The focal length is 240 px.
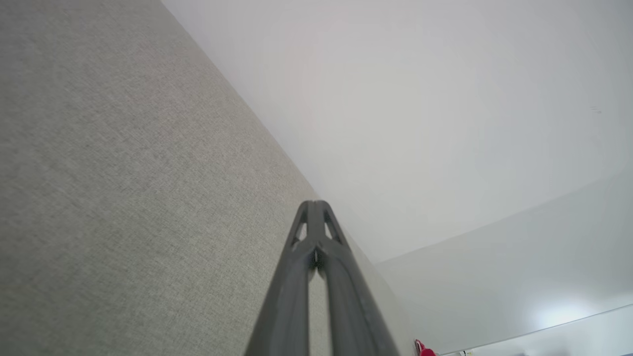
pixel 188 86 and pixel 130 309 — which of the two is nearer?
pixel 130 309

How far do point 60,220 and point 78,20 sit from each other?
17.6 cm

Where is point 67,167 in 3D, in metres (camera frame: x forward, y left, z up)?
(0.139, 0.146, 0.001)

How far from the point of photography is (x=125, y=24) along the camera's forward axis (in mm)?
235

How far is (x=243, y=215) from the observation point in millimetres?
240

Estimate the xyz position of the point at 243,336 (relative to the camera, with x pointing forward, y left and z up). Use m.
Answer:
(0.183, 0.054, -0.130)

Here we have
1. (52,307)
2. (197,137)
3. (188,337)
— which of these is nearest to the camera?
(52,307)

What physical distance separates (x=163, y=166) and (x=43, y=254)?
92 millimetres

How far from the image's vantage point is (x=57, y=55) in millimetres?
162

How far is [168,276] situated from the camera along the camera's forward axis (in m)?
0.160

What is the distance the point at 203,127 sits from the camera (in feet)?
0.837

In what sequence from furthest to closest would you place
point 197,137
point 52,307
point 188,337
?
point 197,137
point 188,337
point 52,307

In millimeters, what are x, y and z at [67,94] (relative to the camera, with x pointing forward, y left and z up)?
(157, 167, 51)

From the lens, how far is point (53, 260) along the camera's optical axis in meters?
0.117

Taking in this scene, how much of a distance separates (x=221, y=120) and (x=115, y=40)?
0.392ft

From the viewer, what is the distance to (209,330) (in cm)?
16.6

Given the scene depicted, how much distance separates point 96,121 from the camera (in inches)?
6.49

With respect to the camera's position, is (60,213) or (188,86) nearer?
(60,213)

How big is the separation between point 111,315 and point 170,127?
0.493 ft

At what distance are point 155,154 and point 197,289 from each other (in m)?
0.110

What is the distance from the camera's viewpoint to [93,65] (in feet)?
0.600

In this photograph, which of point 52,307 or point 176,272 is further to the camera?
point 176,272

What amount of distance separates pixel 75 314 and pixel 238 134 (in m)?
0.222
